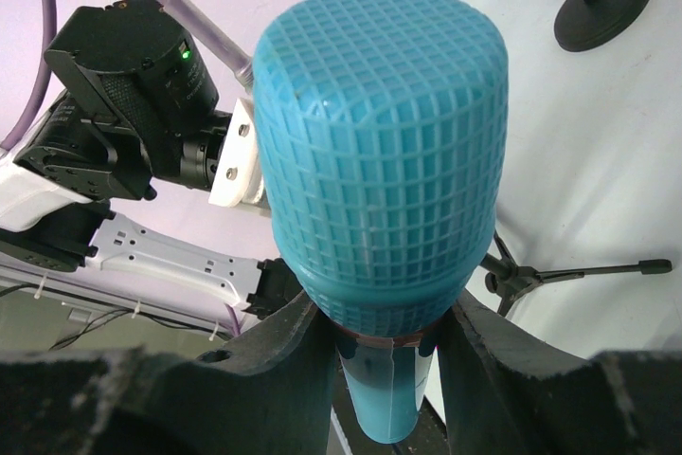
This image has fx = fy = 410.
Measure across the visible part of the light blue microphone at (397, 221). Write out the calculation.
Actual size: about 4.4 cm
Edge pixels: (272, 221), (494, 221)
Size in the image = 494 - 272 = 222 px
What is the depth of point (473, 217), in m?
0.075
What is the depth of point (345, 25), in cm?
6.7
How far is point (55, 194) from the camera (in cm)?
32.4
